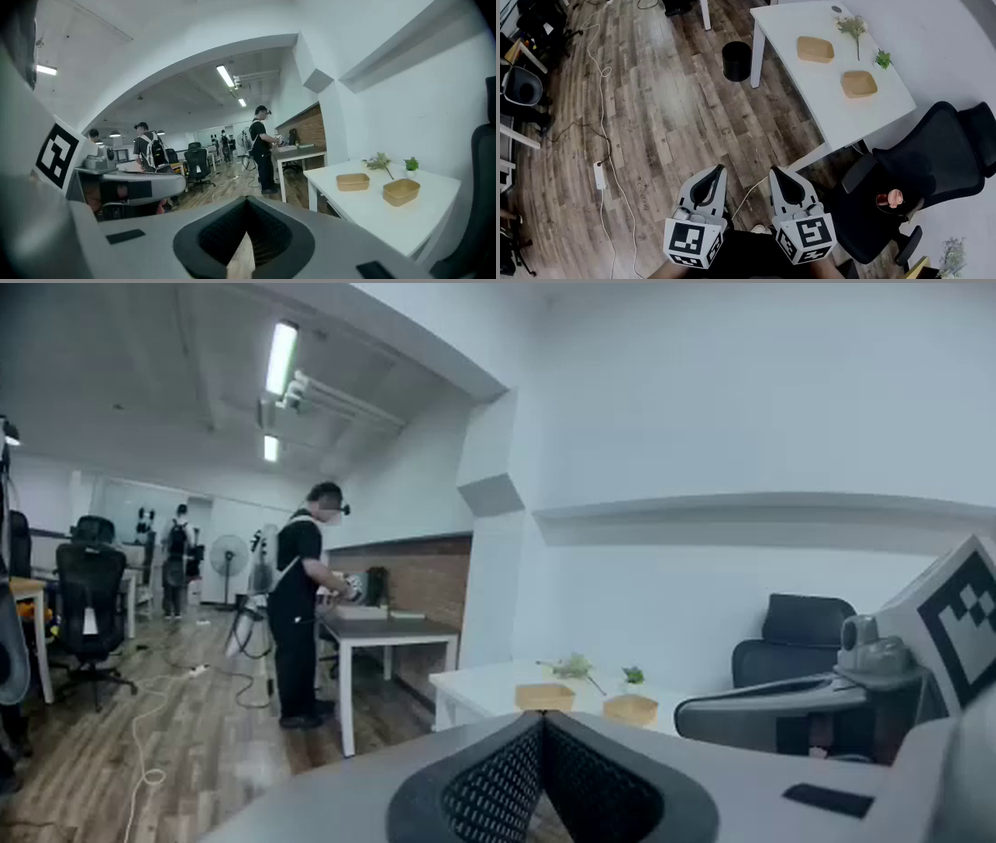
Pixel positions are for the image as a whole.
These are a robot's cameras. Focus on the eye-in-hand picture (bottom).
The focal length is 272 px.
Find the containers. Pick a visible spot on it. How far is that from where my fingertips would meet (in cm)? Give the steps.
Where the fingertips would meet: at (556, 700), depth ≈ 11.0 cm
Containers: at (548, 698), depth ≈ 73.4 cm
Forward = object depth − fingertip depth = 73.4 − 11.0 = 62.4 cm
Right of the fingertips ≈ 1.9 cm
Down from the fingertips ≈ 29.6 cm
Total distance = √(forward² + right² + down²) = √(62.4² + 1.9² + 29.6²) = 69.1 cm
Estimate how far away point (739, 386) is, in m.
0.800
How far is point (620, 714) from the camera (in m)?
0.713
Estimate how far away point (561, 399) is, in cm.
133.0
